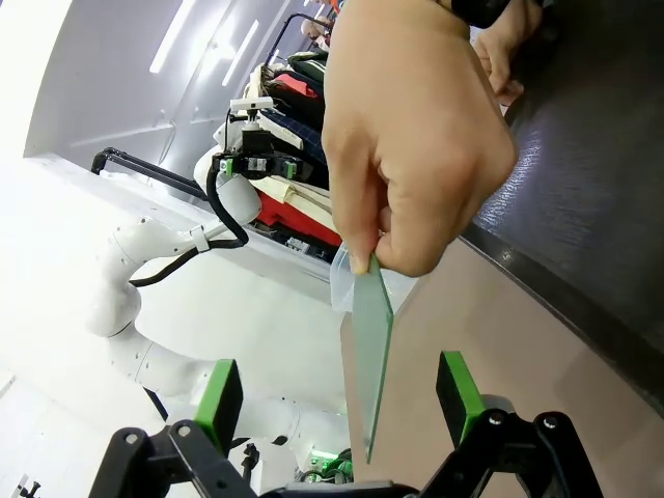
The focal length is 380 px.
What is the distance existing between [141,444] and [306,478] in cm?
86.0

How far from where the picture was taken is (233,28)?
4014 millimetres

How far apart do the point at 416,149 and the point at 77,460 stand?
10.457 ft

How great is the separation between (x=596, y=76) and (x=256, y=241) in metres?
2.08

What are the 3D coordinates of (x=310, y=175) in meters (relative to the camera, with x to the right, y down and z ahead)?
(-0.108, -0.397, 1.810)

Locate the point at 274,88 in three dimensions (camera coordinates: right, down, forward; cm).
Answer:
(-28.1, -81.2, 167.3)

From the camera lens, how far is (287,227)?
85.61 inches

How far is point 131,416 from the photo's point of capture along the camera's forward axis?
2.24m

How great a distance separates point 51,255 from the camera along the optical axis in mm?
1717

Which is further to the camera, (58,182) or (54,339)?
(54,339)

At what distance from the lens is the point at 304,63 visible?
1557 mm

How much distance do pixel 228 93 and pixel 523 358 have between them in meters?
6.02

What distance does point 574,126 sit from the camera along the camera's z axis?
25.6 cm

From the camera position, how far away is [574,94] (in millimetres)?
262

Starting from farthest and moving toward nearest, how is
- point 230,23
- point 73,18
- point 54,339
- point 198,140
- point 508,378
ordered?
point 198,140 > point 230,23 > point 54,339 > point 73,18 > point 508,378

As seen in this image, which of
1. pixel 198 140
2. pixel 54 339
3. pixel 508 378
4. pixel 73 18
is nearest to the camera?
pixel 508 378

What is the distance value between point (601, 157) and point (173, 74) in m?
3.90

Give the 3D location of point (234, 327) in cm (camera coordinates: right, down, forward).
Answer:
(-50.9, 36.8, 188.7)

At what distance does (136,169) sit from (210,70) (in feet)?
9.29

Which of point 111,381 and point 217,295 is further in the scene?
point 111,381

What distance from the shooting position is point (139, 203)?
183.2 centimetres

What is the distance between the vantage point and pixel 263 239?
227.1 cm

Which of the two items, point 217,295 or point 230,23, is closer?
point 217,295
